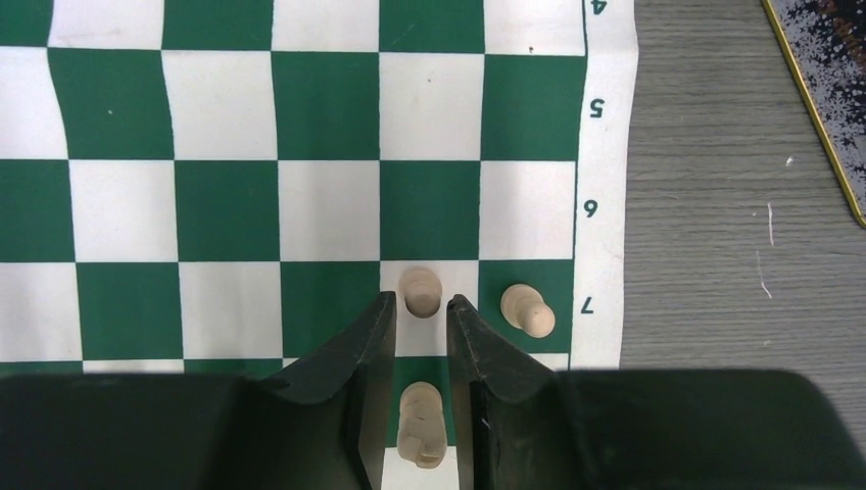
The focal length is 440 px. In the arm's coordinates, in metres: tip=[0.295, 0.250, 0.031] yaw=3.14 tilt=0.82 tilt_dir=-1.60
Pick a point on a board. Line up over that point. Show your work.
Board: at (266, 152)
Where the gripper would land: (418, 303)
Error right in the image ≈ -0.055 m
Error up in the image ≈ 0.053 m
Image right, in the arm's axes = (cos(yaw), sin(yaw)) = (cos(3.14), sin(3.14)) = (-1.000, 0.002)
Image up, in the arm's axes = (-sin(yaw), cos(yaw)) = (-0.002, -1.000)
Move = error right × image right + error up × image up = -0.055 × (-1.000, 0.002) + 0.053 × (-0.002, -1.000) = (0.055, -0.053) m
New position = tip + move = (0.295, 0.250) + (0.055, -0.053) = (0.350, 0.197) m
Distance to move = √(0.055² + (-0.053)²) = 0.076 m
Lined up before moving (within 0.02 m)? 0.076 ≥ 0.02, so no
